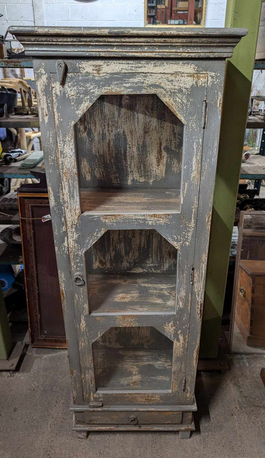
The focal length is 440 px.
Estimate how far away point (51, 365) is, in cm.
246.3
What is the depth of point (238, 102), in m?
1.937
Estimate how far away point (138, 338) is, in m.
2.242
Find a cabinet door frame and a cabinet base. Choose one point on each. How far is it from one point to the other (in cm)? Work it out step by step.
Cabinet door frame: at (142, 223), depth ~ 165.8 cm
Cabinet base: at (133, 427), depth ~ 205.0 cm
Difference in the image plane ~ 94.2 cm
Depth difference = 205.0 - 165.8 = 39.2 cm
Total distance = sqrt(difference in the image plane**2 + depth difference**2) = sqrt(94.2**2 + 39.2**2) = 102.0 cm
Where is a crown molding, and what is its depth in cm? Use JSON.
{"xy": [128, 42], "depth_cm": 142.6}
